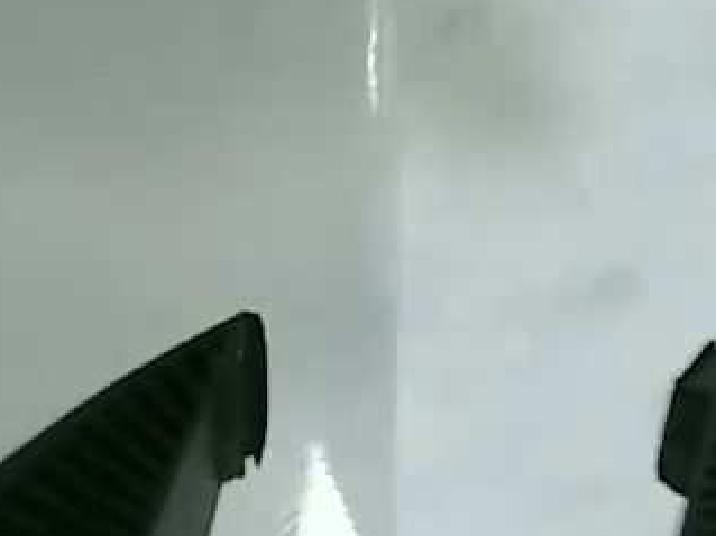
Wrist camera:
### The point at (151,315) and the point at (104,458): which one is nearer to the camera?
the point at (104,458)

### Need the farther of the point at (299,225) and the point at (124,449) from the camera.
I think the point at (299,225).

### The point at (371,45) and the point at (227,256): distance? Round it.
Around 4 cm.

### How far does the camera sit from the point at (371,45)? Round it.
17 cm, roughly.

### What is the distance between the camera and the point at (227,256)? Round it.
I'd estimate 18 cm.

### What's the length of the vector from the point at (151,315) to the point at (124,449)? Round it.
Estimated: 7 cm.

### Give me the range from the camera to the point at (373,54). Round it.
Roughly 17 cm from the viewpoint.

